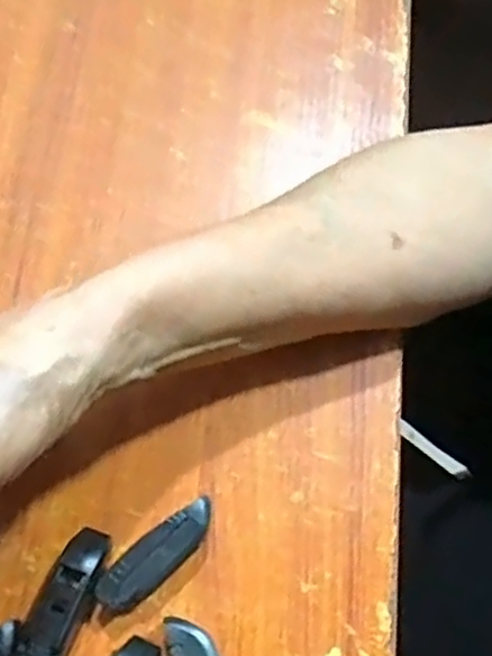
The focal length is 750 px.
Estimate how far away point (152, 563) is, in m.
0.292
